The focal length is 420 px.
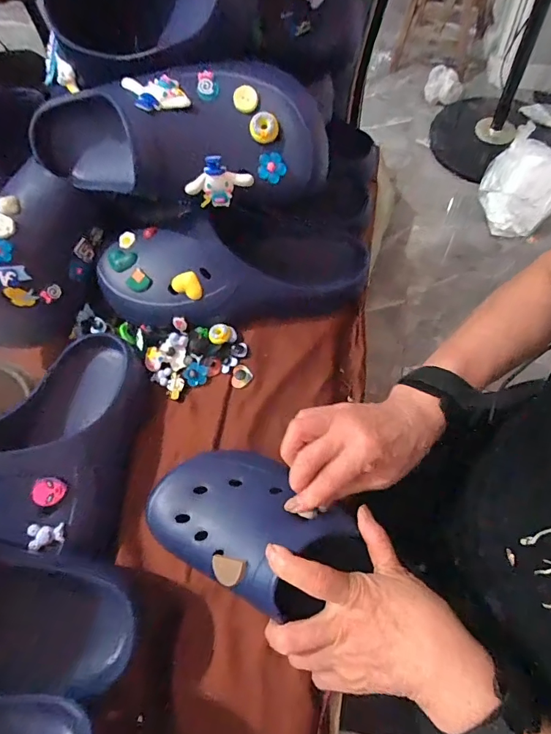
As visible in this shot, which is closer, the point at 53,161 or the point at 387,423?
the point at 387,423

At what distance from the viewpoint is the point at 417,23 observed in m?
1.561

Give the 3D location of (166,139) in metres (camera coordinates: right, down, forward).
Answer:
(-0.092, -0.197, 0.386)

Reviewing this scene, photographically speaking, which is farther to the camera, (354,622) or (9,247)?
(9,247)

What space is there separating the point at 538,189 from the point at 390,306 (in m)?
0.534

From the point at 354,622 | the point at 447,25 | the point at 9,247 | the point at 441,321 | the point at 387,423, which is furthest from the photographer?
the point at 447,25

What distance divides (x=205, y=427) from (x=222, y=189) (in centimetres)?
23.1

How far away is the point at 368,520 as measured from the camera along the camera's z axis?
0.331 metres

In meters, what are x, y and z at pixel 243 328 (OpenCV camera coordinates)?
(-0.034, -0.043, 0.495)

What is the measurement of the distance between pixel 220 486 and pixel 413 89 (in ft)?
5.697

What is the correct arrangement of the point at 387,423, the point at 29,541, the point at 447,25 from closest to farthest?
the point at 387,423, the point at 29,541, the point at 447,25

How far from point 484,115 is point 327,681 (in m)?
1.682

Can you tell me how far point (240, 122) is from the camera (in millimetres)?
385

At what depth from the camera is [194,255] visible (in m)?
0.457

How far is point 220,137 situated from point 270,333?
7.88 inches

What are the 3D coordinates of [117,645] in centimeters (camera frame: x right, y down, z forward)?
(-11.7, 21.1, 32.7)

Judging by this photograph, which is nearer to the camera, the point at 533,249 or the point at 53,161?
the point at 53,161

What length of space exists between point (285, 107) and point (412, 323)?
36.55 inches

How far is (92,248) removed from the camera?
49.6 centimetres

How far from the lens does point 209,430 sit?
44.6 cm

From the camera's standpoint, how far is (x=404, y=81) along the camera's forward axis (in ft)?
5.196

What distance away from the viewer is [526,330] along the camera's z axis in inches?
14.21

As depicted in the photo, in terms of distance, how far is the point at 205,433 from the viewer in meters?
0.444
